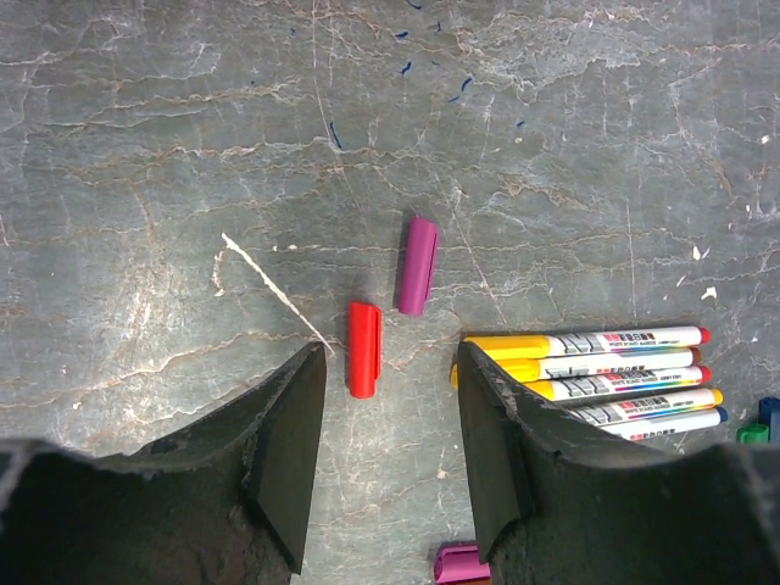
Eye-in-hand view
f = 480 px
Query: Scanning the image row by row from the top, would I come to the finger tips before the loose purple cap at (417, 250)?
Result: No
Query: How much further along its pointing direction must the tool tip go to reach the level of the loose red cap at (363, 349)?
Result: Approximately 29 millimetres
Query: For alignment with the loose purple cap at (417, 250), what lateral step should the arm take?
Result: 11 millimetres to the right
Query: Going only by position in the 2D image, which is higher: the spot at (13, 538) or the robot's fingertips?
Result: The robot's fingertips
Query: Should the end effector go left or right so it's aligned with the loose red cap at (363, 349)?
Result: Left
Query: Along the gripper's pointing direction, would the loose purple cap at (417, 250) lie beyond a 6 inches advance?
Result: No
